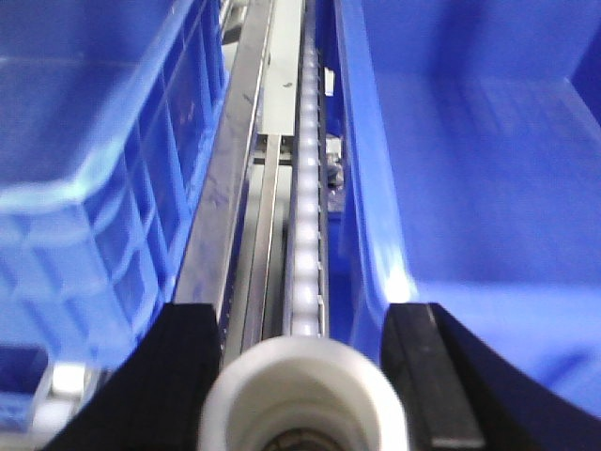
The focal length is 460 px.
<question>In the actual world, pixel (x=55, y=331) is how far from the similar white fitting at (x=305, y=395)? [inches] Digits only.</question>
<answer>10.2</answer>
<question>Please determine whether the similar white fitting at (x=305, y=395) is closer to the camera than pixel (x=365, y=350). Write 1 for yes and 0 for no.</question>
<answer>1</answer>
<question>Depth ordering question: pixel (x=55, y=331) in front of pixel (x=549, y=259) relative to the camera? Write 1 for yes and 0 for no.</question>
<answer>1</answer>
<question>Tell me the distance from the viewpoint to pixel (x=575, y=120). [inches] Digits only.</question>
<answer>21.8</answer>
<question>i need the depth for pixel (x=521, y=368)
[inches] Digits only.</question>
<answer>8.1</answer>
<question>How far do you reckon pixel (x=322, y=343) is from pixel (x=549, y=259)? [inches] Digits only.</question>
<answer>15.3</answer>
